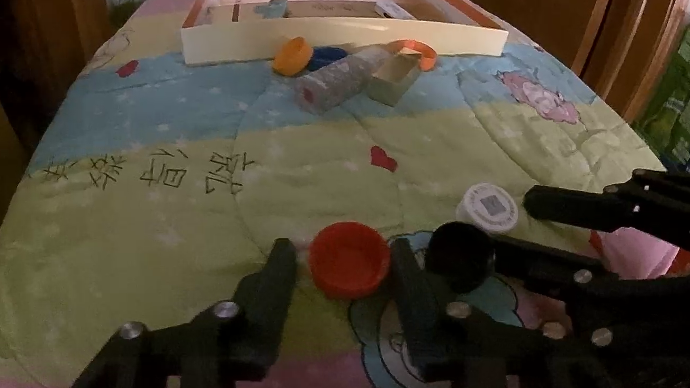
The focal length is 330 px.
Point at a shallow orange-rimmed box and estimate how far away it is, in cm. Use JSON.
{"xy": [342, 43], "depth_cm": 24.8}
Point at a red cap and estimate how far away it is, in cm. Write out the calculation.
Position in the image: (348, 260)
Edges: (308, 260), (389, 260)
Apparent span = 389 - 308 = 81 px
Real span: about 2.9 cm
Depth = focal length * real span / apparent span = 330 * 2.9 / 81 = 11.8 cm
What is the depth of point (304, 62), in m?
0.219
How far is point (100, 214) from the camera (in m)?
0.124
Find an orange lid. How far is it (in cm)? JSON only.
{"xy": [427, 53], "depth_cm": 25.2}
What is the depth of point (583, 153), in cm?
19.8
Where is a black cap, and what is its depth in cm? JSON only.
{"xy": [462, 257], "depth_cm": 12.5}
